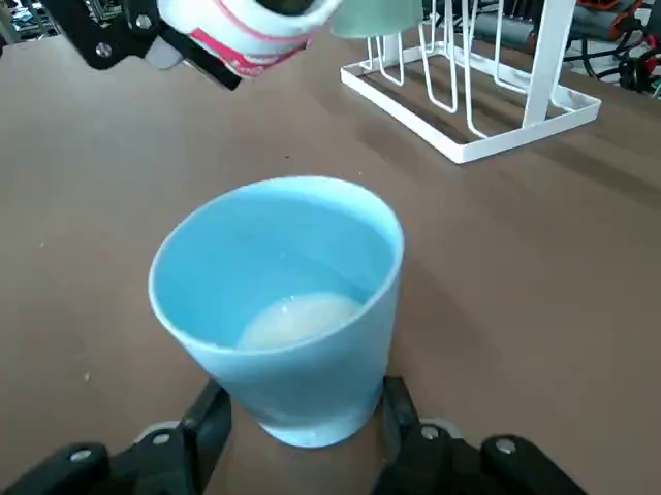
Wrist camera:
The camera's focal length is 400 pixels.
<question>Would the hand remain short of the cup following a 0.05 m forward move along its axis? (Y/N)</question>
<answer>N.</answer>
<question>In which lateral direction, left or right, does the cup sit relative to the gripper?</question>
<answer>Left.</answer>
